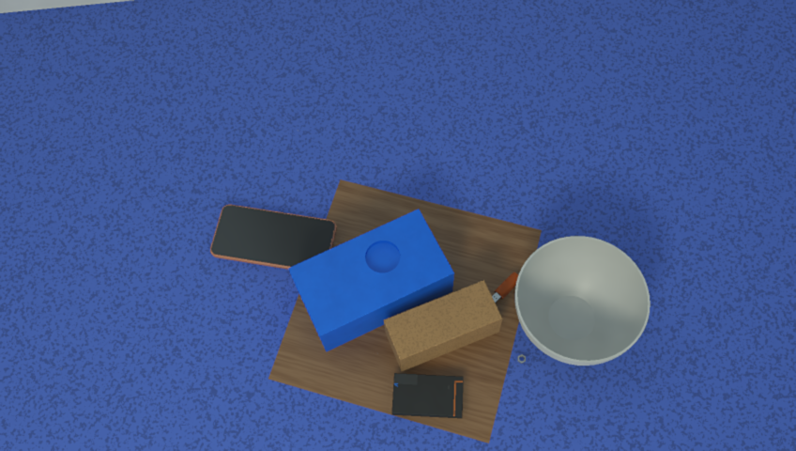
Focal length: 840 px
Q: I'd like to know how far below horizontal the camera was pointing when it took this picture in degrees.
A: 66°
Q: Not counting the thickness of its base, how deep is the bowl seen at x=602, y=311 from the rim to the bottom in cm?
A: 7.9 cm
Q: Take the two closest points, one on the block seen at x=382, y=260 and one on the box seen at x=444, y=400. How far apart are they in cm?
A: 6.6 cm
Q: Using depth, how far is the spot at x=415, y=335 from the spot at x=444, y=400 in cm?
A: 8.9 cm
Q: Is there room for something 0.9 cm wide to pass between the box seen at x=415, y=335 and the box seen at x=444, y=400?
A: No
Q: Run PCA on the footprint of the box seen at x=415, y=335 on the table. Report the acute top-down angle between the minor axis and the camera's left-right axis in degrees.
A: 72°
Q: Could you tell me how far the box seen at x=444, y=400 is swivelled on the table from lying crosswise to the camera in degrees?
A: 3°
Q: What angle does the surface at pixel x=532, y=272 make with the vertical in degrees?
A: 25°
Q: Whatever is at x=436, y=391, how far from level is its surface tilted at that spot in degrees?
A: 0°
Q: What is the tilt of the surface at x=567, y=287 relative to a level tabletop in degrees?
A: 38°
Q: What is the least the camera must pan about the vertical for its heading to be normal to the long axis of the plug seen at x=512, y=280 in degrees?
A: 46°
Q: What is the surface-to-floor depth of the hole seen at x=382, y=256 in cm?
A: 0.7 cm
